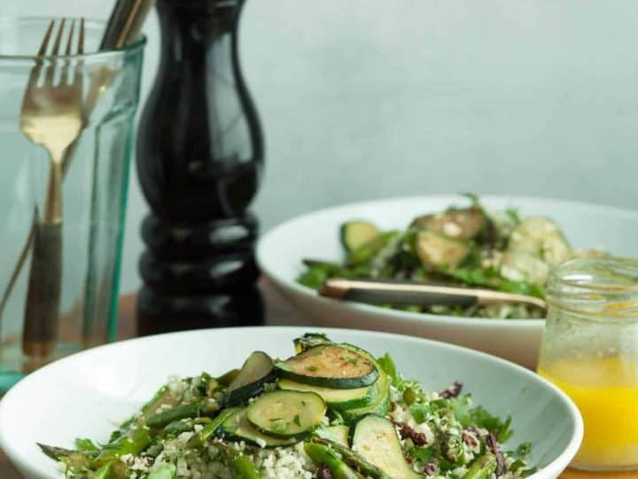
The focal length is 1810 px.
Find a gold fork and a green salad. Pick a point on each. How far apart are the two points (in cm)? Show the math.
Gold fork: at (55, 136), depth ≈ 89.4 cm
Green salad: at (302, 426), depth ≈ 72.1 cm
Difference across the image ≈ 17.6 cm
Depth difference = 89.4 − 72.1 = 17.3 cm
Distance = √(difference across the image² + depth difference²) = √(17.6² + 17.3²) = 24.7 cm
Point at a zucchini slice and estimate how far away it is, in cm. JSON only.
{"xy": [330, 368], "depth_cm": 75.7}
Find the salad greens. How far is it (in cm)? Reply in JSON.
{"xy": [454, 256], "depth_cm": 103.0}
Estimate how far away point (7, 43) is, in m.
0.947
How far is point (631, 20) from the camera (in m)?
1.312
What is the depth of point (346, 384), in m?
0.748
